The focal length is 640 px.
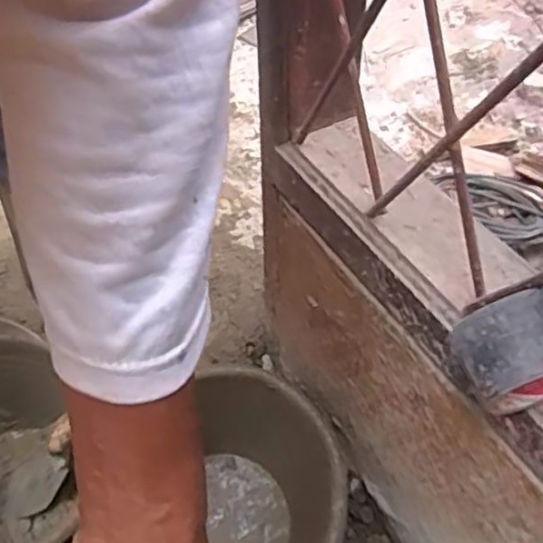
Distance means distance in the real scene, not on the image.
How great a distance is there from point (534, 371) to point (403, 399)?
207mm

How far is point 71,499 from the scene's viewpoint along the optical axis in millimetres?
724

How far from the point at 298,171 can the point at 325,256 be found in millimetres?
81

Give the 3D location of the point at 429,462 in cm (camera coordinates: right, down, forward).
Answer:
(13.4, 15.7, 57.2)

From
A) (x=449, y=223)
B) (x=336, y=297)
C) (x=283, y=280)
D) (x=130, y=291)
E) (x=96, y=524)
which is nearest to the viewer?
(x=130, y=291)

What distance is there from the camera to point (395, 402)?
0.584 m

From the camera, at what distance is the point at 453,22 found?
4.659 ft

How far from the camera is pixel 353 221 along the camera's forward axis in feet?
1.738

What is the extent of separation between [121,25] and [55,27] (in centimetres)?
2.8

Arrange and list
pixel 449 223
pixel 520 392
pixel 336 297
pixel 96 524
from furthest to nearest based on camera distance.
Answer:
pixel 336 297 → pixel 449 223 → pixel 520 392 → pixel 96 524

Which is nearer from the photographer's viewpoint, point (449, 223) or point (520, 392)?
point (520, 392)

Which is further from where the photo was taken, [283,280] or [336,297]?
[283,280]

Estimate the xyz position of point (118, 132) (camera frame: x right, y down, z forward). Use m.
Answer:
(-0.061, -0.056, 0.250)

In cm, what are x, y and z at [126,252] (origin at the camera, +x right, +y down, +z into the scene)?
(-6.0, -0.9, 27.0)

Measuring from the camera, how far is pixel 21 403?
802mm

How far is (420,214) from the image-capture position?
1.739 feet

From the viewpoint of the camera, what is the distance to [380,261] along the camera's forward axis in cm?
51.0

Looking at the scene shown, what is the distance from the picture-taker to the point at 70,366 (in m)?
0.295

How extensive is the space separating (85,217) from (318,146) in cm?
34.7

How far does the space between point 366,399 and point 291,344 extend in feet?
0.522

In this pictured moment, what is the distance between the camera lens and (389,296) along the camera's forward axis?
1.707 ft

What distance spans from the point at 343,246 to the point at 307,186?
0.064 meters

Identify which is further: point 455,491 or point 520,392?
point 455,491
